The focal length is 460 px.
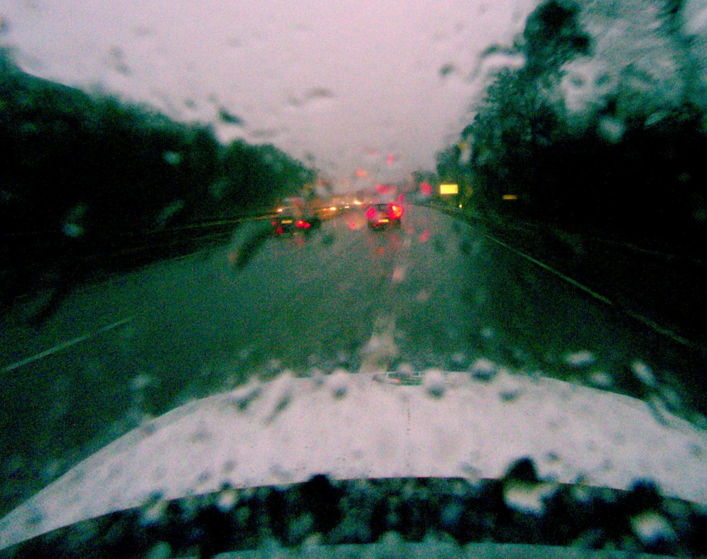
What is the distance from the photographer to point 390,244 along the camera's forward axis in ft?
73.6

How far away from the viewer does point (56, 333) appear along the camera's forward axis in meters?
6.58

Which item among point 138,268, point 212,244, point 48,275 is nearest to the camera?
point 48,275

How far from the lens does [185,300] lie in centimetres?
814

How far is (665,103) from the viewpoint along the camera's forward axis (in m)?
13.7

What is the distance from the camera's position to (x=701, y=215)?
1511 cm

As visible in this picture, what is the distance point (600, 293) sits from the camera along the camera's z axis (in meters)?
7.10

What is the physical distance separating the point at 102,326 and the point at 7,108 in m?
37.8

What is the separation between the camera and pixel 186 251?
17649mm

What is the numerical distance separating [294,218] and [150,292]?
1182 cm

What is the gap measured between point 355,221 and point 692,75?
15121mm

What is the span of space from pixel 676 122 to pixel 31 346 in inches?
791

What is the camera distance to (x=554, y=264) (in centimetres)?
1056

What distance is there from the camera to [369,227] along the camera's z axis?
2239 cm

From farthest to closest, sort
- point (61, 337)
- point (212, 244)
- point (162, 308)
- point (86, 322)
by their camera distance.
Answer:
1. point (212, 244)
2. point (162, 308)
3. point (86, 322)
4. point (61, 337)

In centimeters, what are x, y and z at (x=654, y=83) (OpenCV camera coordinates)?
(1219, -769, 1654)

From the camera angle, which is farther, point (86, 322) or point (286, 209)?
point (286, 209)

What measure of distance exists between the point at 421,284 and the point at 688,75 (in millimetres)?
14931

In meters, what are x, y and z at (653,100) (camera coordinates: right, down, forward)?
(10.06, -5.80, 13.76)

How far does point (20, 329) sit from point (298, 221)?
14.2m

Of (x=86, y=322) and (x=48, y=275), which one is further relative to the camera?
(x=48, y=275)

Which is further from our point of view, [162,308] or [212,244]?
[212,244]

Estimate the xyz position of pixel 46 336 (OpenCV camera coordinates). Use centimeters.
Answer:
(-376, 64, 640)
